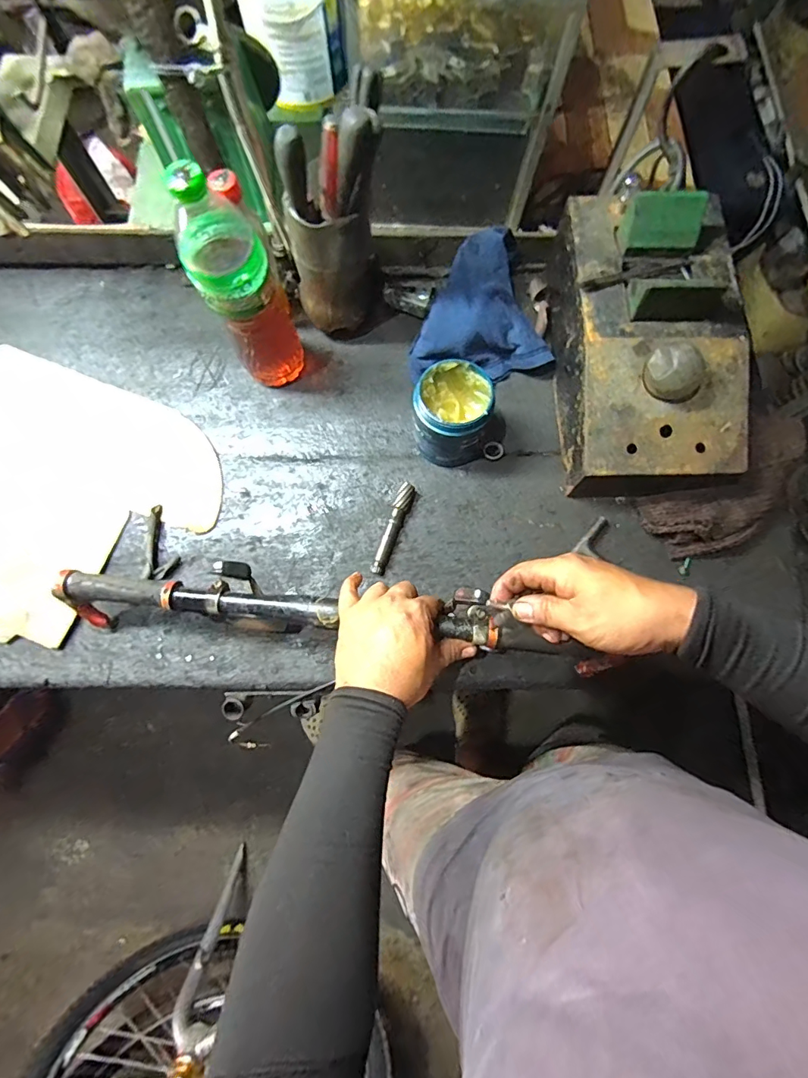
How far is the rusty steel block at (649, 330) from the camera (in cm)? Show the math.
Edges: (578, 197), (578, 495)
Actual size ≈ 35.4 cm
Apparent size = 495 - 197 = 298 px
Focal length ≈ 470 px
Depth = focal length · actual size / apparent size = 470 · 35.4 / 298 = 55.8 cm
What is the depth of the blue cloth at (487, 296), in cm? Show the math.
Edges: (493, 227), (494, 383)
Actual size ≈ 20.6 cm
Apparent size = √((494 - 493)² + (383 - 227)²) = 156 px
Depth = focal length · actual size / apparent size = 470 · 20.6 / 156 = 62.1 cm
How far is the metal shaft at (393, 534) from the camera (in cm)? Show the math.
Edges: (411, 483), (373, 576)
Actual size ≈ 12.4 cm
Apparent size = √((411 - 373)² + (576 - 483)²) = 100 px
Depth = focal length · actual size / apparent size = 470 · 12.4 / 100 = 58.3 cm
